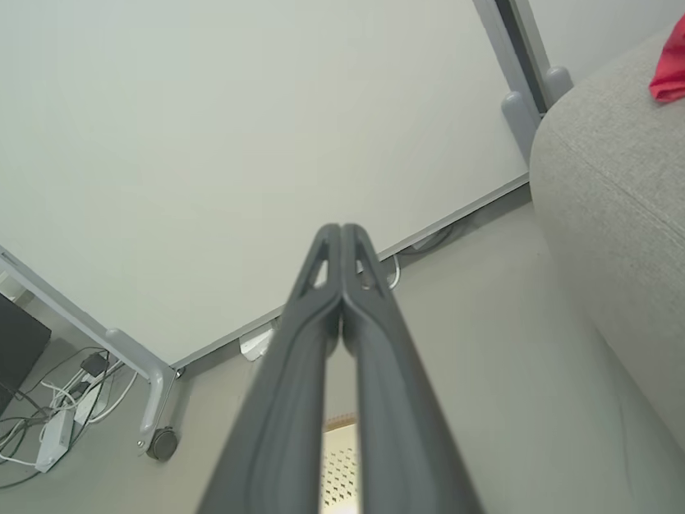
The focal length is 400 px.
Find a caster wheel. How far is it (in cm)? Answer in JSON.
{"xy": [163, 445], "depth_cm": 84.6}
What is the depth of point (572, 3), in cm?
61.6
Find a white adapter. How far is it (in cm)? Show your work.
Pixel: (57, 433)
Edge pixels: (49, 468), (62, 410)
Apparent size = √((62 - 49)² + (468 - 410)²) = 59 px
Physical size ≈ 17.6 cm
Distance = focal length · physical size / apparent size = 400 · 17.6 / 59 = 119.3 cm
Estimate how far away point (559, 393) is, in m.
0.52
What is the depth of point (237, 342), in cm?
103.5
